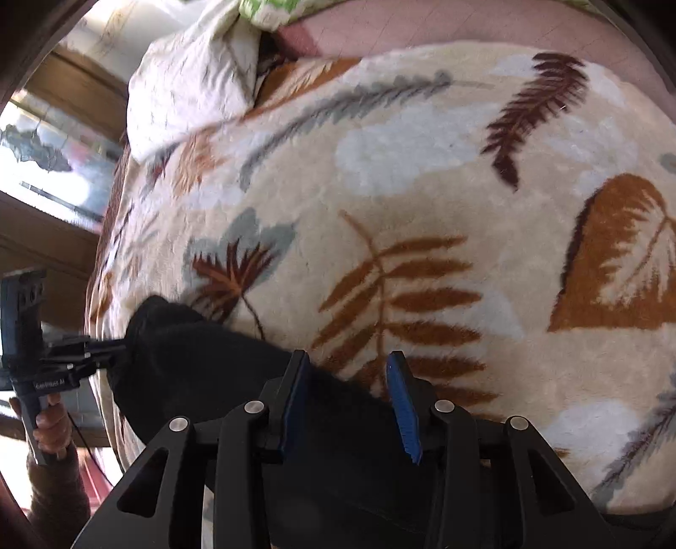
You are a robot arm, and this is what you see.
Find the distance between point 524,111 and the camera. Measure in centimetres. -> Its depth is about 13 cm.
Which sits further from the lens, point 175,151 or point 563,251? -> I think point 175,151.
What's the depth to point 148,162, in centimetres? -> 39 cm or so.
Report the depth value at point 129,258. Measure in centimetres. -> Estimated at 30 cm.
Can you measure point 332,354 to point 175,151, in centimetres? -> roughly 46 cm
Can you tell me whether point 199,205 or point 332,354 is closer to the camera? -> Point 332,354 is in front.
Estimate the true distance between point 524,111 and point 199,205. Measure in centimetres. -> Around 33 cm, point to point.
